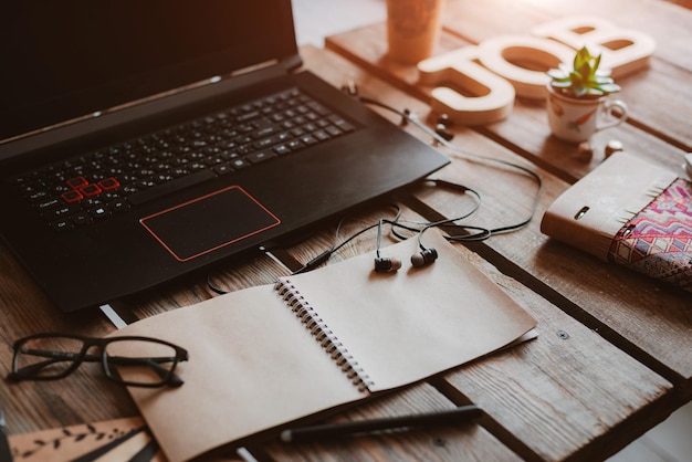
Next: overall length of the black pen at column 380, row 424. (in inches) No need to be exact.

5 in

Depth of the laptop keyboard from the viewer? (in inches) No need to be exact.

36 in

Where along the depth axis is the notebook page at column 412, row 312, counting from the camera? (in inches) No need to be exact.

31 in

